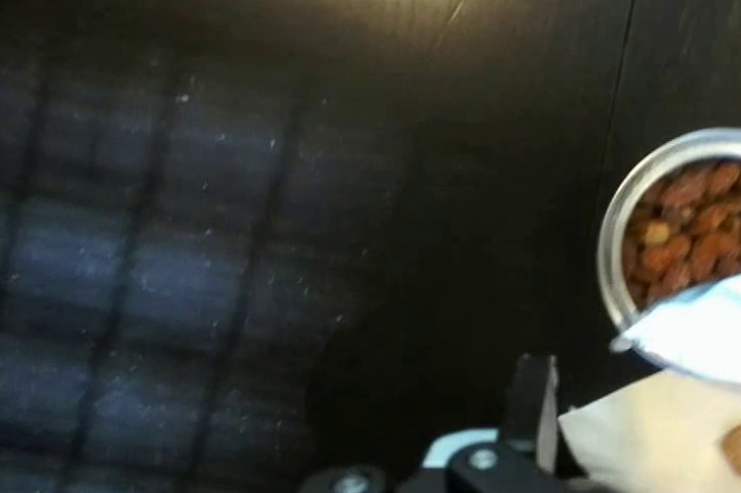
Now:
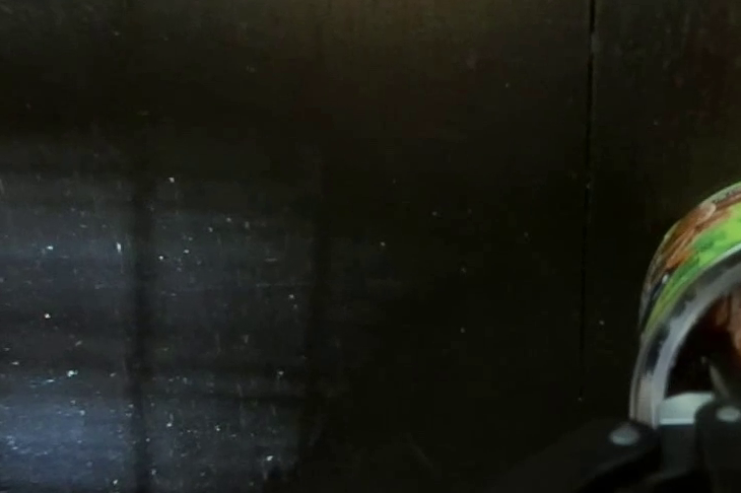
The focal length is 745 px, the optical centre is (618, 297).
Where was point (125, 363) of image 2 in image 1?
[251, 229]
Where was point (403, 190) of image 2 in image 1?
[482, 130]
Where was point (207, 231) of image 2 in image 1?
[339, 141]
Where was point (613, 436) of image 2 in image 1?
on the gripper
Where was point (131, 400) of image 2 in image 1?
[247, 258]
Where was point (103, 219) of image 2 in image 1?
[266, 122]
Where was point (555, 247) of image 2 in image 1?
[578, 183]
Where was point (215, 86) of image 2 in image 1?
[371, 44]
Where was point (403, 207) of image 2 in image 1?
[480, 142]
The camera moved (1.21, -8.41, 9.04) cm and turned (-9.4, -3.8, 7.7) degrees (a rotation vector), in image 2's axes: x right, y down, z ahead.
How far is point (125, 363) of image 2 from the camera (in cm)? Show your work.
In image 1: (251, 229)
Lens distortion: small
With the camera's turn undone = (251, 229) rotated by (9.4, 3.8, -7.7) degrees = (289, 154)
Parallax in y = 154 - 363 = -209 px
Pixels from centre = 154 - 297 = -143 px
Depth = (focal length * move down - pixels from centre * move ahead) / parallax = (745 * (-8.41) - (-143) * 9.04) / (-209) = (-6265.45 - (-1292.72)) / (-209) = -4972.73 / (-209) = 23.8 cm
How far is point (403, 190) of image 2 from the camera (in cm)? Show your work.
In image 1: (482, 130)
Lens distortion: small
With the camera's turn undone = (482, 130) rotated by (9.4, 3.8, -7.7) degrees = (497, 16)
Parallax in y = 16 - 190 = -174 px
Pixels from centre = 16 - 297 = -281 px
Depth = (focal length * move down - pixels from centre * move ahead) / parallax = (745 * (-8.41) - (-281) * 9.04) / (-174) = (-6265.45 - (-2540.24)) / (-174) = -3725.21 / (-174) = 21.4 cm
